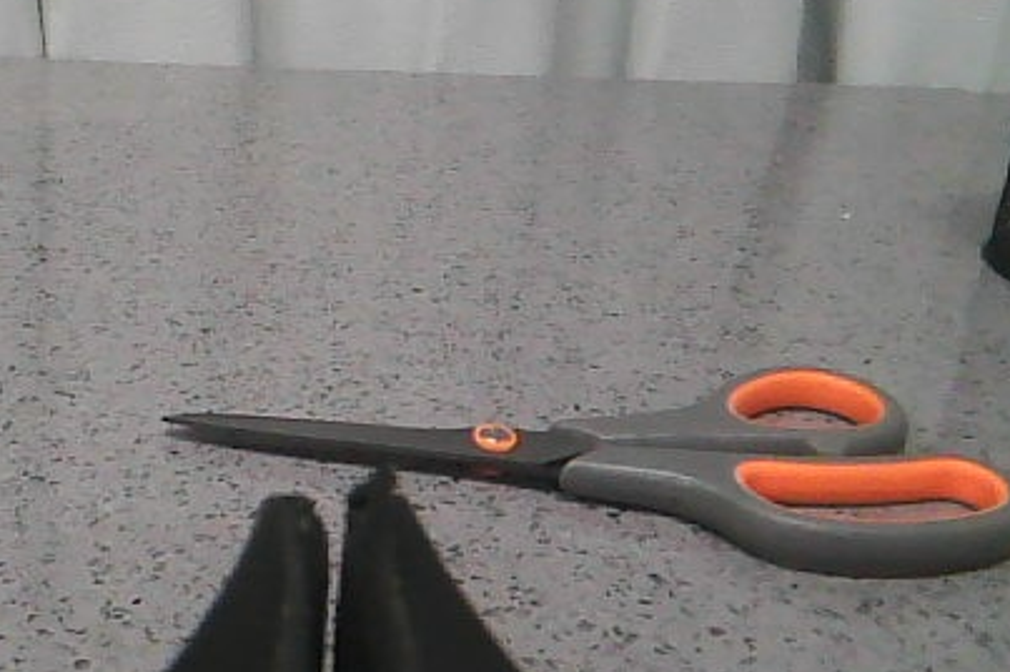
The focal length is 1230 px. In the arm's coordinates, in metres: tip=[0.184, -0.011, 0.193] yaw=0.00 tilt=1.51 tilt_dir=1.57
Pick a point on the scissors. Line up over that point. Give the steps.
Scissors: pixel (662, 467)
Going straight down, the gripper lands: below the image
Error right in the image ~ 0.082 m
Error up in the image ~ 0.146 m
Image right, in the arm's axes = (cos(yaw), sin(yaw)) = (cos(0.00), sin(0.00)) = (1.000, 0.000)
Image up, in the arm's axes = (-sin(yaw), cos(yaw)) = (0.000, 1.000)
Move = error right * image right + error up * image up = 0.082 * (1.000, 0.000) + 0.146 * (0.000, 1.000) = (0.082, 0.146) m
New position = tip + move = (0.184, -0.011) + (0.082, 0.146) = (0.266, 0.135) m
Distance to move = sqrt(0.082**2 + 0.146**2) = 0.167 m
Lined up before the move (within 0.02 m)? 0.167 >= 0.02, so no
